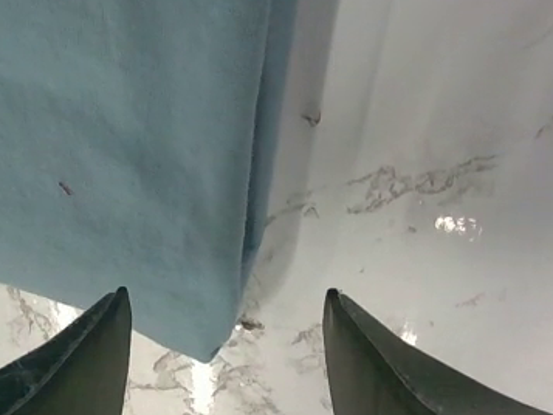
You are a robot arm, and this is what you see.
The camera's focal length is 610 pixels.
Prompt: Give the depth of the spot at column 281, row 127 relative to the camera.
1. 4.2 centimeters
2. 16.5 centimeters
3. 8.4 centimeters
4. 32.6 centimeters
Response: 2

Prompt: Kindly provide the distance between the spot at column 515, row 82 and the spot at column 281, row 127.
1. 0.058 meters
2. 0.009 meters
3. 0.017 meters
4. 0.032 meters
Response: 1

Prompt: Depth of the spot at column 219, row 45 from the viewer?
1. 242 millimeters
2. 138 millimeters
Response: 2

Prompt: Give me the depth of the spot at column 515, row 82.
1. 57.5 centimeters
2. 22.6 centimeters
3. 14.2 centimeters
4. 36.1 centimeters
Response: 3

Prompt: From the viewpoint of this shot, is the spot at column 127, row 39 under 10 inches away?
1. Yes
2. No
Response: 1

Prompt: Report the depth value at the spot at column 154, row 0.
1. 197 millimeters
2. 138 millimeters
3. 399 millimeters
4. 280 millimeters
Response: 2

